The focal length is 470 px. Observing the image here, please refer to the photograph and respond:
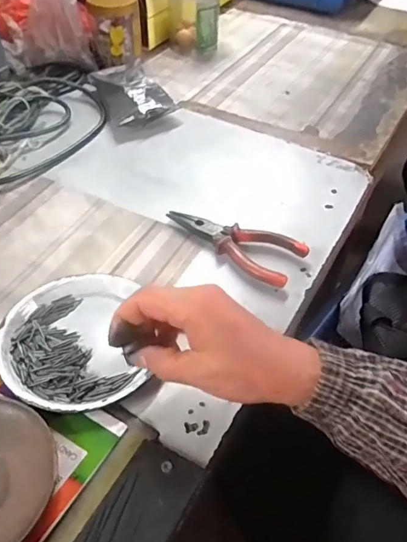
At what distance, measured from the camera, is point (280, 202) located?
534 mm

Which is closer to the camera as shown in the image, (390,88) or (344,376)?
(344,376)

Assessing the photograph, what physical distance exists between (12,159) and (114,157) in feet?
0.393

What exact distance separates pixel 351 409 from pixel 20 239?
355 mm

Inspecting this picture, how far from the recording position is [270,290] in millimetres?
439

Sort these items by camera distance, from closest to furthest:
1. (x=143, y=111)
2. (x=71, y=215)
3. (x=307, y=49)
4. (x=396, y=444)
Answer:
(x=396, y=444) < (x=71, y=215) < (x=143, y=111) < (x=307, y=49)

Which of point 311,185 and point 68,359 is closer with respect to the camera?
point 68,359

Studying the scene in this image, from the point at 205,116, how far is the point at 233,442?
424mm

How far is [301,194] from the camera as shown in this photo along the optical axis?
54.5 cm

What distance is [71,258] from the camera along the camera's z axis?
0.458 m

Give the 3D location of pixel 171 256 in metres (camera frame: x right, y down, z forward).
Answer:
(-0.032, -0.014, 0.458)

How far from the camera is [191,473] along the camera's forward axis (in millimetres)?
309

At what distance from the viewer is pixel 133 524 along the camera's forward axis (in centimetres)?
28.5

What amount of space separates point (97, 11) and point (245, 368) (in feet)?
2.009

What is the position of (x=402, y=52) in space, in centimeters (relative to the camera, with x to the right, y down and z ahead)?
(34.1, -37.3, 81.7)

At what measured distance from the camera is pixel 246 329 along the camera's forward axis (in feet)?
0.949

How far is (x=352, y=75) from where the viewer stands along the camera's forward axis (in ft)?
2.458

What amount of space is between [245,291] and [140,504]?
0.214 meters

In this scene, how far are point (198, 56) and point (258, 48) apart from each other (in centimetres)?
11.9

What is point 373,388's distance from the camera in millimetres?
285

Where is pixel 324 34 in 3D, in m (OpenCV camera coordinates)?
(0.219, -0.425, 0.864)

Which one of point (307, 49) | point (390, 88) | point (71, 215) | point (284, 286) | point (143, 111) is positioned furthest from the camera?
point (307, 49)
